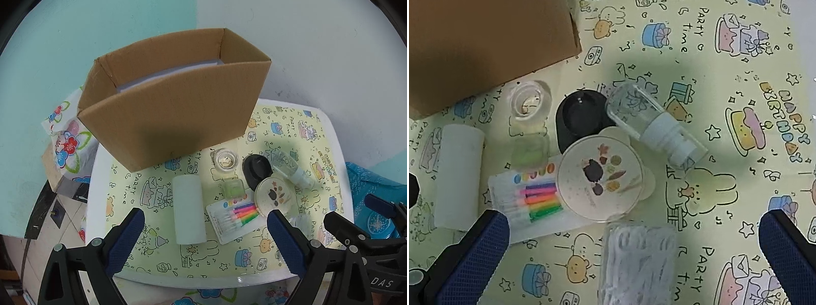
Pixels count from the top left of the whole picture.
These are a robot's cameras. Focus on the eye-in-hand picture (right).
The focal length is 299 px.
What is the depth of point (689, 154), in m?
0.23
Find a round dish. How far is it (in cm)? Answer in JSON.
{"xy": [600, 178], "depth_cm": 24.7}
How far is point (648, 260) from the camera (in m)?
0.22
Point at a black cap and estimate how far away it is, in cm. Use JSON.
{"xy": [580, 113], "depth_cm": 27.1}
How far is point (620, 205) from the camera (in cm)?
24.1
